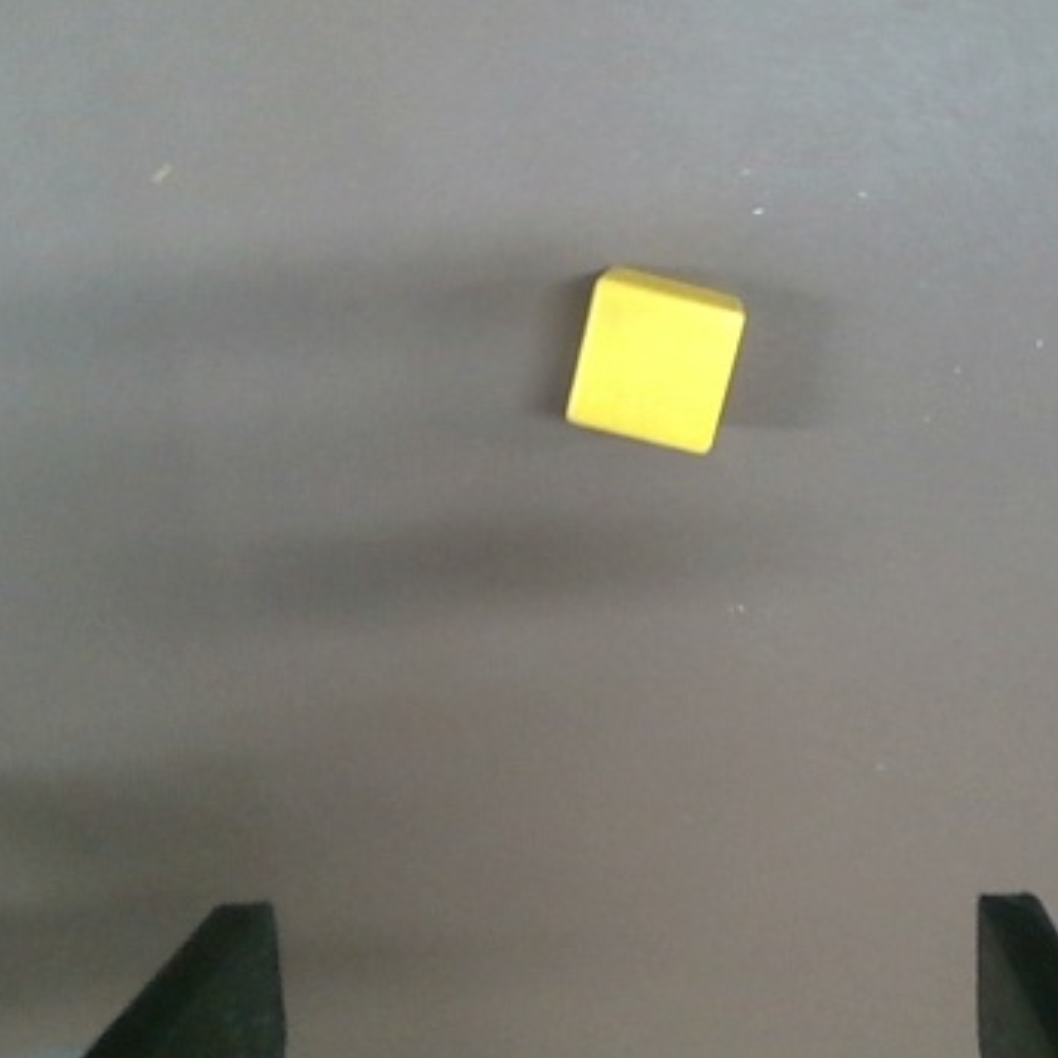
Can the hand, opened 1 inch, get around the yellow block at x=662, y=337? no
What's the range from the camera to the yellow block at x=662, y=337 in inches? approximately 15.6 inches
